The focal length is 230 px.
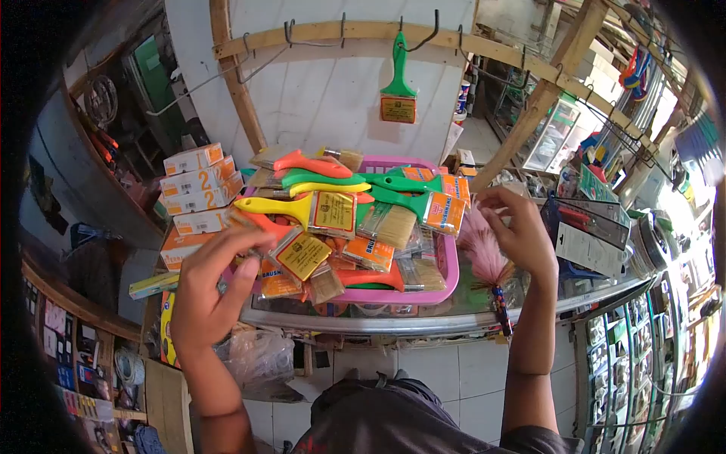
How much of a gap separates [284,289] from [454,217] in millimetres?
294

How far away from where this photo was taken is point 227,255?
0.162 metres

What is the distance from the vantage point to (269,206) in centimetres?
32.9

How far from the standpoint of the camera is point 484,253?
48.9cm

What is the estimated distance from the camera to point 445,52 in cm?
35.0

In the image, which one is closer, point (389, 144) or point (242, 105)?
point (242, 105)

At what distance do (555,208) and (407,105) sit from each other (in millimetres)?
502

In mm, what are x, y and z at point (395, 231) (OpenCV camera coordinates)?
(30, -2, 352)

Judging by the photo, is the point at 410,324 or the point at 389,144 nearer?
the point at 410,324

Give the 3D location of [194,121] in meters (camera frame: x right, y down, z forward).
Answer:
(-0.542, -0.331, 0.477)

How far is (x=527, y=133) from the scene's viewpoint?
48.7cm

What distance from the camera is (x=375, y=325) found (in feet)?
1.462

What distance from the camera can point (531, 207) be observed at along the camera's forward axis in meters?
0.249

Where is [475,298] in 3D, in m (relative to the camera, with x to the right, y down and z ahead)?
(0.283, 0.188, 0.600)

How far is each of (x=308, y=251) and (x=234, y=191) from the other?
0.408 m

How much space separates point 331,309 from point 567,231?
0.655 meters

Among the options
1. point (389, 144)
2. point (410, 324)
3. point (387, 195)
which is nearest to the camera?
point (387, 195)

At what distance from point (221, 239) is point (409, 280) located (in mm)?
256

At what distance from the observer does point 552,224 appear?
0.542 m

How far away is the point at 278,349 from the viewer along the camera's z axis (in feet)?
1.998

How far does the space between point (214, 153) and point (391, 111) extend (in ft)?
1.522

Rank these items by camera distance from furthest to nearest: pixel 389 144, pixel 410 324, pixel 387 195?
pixel 389 144 → pixel 410 324 → pixel 387 195
